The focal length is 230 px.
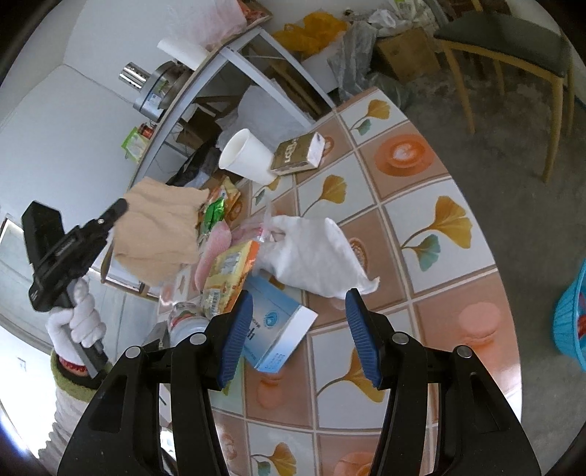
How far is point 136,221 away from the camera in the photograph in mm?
201

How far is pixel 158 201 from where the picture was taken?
0.711 feet

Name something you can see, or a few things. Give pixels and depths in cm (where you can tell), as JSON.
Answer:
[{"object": "blue basket", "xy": [571, 322]}, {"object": "counter", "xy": [421, 183], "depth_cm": 18.0}, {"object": "white tissue", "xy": [315, 253], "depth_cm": 21.2}]

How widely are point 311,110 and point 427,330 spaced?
1.44m

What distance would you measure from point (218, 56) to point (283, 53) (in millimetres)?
562

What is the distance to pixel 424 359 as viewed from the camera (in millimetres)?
61

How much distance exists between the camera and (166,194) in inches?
8.78

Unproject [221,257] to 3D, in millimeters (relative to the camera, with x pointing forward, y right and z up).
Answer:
(243, -87, -20)

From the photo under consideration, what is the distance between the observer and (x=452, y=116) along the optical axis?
2.100ft

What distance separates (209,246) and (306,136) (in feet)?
0.66

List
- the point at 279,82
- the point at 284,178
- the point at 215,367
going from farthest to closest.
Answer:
the point at 279,82
the point at 284,178
the point at 215,367

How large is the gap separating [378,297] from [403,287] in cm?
2.2

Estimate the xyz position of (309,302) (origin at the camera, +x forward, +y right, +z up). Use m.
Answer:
(0.208, 0.010, -0.060)

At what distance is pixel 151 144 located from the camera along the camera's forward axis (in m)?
0.73

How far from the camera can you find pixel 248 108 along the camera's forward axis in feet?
3.69

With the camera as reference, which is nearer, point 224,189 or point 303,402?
point 303,402

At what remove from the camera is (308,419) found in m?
0.15

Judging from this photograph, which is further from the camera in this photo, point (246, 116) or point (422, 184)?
point (246, 116)
